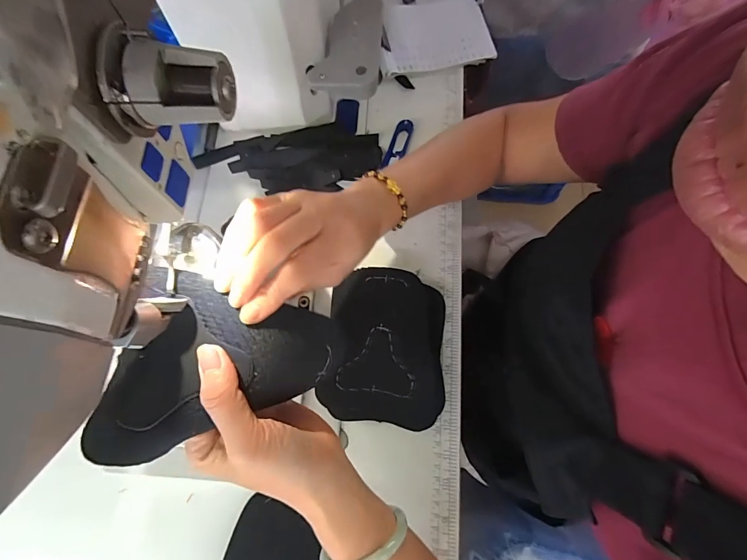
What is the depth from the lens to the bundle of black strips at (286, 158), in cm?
43.6
